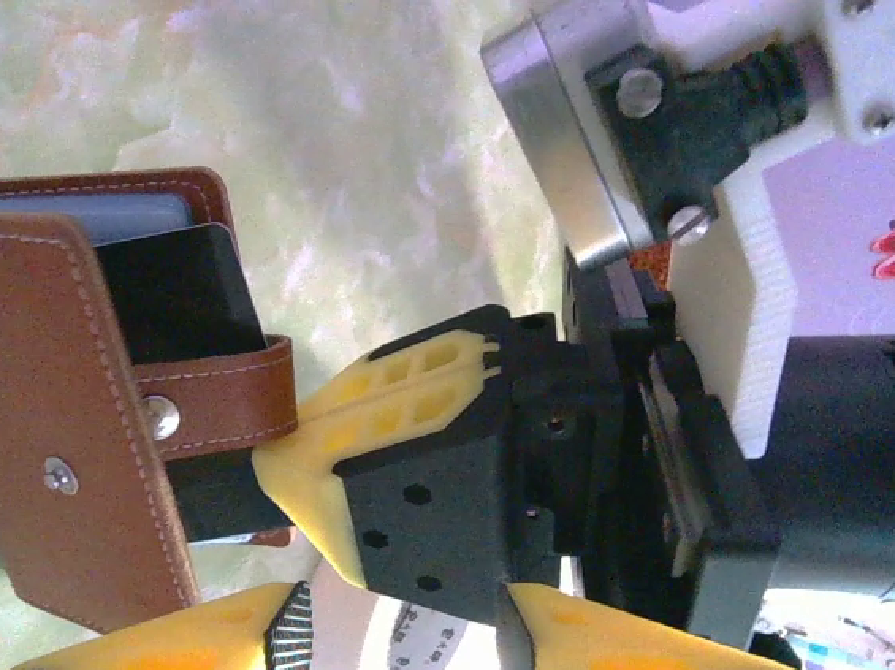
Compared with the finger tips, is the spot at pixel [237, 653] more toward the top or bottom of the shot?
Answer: bottom
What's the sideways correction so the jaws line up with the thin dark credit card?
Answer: left: 4.6 centimetres
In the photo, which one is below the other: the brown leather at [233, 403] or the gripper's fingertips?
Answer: the gripper's fingertips
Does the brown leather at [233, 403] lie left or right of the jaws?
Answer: left
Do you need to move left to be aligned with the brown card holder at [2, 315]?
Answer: yes
